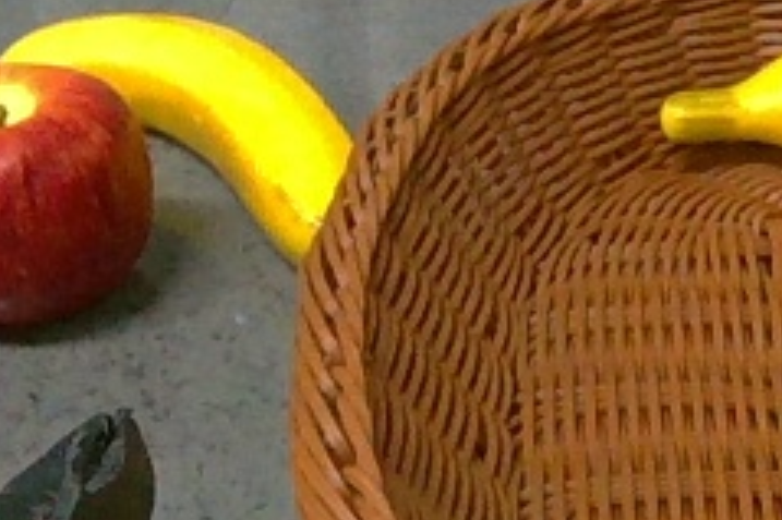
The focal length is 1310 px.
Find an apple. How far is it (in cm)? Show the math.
Location: (11, 165)
Endpoints: (14, 63), (14, 325)
Apparent size = 325 - 63 = 262 px
Physical size ≈ 7.5 cm
Depth = focal length * physical size / apparent size = 1310 * 7.5 / 262 = 37.5 cm
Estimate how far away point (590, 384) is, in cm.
33.4
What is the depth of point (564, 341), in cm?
34.8
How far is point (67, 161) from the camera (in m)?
0.35
